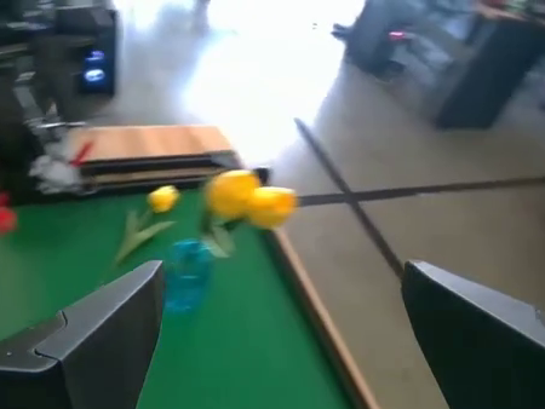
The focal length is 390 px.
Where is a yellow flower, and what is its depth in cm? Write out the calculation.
Location: (274, 200)
Opposite edges: (270, 228), (274, 187)
Span in pixels = sqrt((274 - 270)^2 + (228 - 187)^2) = 41 px
Physical span ≈ 3.1 cm
Distance = focal length * physical span / span in pixels = 390 * 3.1 / 41 = 29.5 cm
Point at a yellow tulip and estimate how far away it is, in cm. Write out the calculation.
Location: (164, 199)
Opposite edges: (150, 206), (177, 192)
Span in pixels = sqrt((177 - 150)^2 + (206 - 192)^2) = 30 px
Physical span ≈ 4.9 cm
Distance = focal length * physical span / span in pixels = 390 * 4.9 / 30 = 63.7 cm
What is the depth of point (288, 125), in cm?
252.2
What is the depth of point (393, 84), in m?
3.350
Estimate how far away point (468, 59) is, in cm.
272.9
